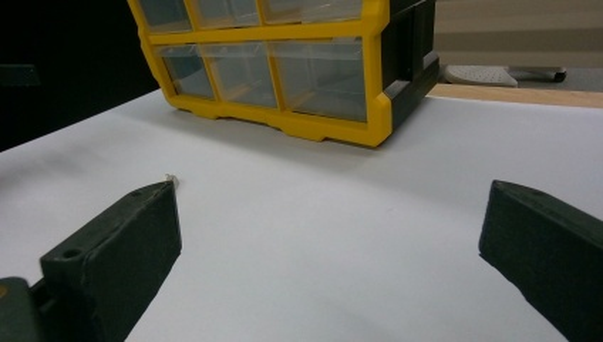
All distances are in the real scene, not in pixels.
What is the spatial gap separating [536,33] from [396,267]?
4.033ft

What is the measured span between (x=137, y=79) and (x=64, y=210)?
0.852 meters

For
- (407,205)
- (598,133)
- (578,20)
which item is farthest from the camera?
(578,20)

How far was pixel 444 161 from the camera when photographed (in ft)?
0.889

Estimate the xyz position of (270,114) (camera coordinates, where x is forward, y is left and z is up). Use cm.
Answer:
(37.0, 3.6, 6.7)

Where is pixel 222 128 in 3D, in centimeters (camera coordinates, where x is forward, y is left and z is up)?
(42.1, 10.7, 5.7)

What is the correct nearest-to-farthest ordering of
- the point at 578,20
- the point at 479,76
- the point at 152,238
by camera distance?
the point at 152,238
the point at 578,20
the point at 479,76

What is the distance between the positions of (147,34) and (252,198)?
34.3 cm

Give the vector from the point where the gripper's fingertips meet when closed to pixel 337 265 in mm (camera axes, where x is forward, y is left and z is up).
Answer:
(88, -15, -55)

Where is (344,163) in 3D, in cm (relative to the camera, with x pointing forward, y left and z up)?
(29.7, -4.2, 0.7)

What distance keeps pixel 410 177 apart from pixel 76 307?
244mm

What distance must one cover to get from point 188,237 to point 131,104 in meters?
0.475

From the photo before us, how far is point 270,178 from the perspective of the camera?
29.9 cm

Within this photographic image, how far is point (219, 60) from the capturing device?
39.3 cm

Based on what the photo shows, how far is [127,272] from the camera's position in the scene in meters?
0.070

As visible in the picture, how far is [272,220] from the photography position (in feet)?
0.818

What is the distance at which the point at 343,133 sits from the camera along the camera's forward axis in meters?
0.310

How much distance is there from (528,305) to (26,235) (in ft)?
1.322

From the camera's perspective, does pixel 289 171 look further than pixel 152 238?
Yes

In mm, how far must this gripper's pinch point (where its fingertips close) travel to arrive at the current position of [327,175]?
174

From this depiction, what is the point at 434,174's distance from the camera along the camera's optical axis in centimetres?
25.9

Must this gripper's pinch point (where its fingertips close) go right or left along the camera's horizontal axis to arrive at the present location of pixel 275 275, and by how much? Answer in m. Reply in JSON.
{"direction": "left", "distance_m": 0.026}

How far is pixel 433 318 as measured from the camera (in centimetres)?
16.0

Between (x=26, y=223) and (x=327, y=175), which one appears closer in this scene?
(x=327, y=175)

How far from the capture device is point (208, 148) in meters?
0.379

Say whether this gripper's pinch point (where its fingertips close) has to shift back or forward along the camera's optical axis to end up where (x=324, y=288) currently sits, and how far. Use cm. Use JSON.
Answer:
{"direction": "forward", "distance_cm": 7.5}
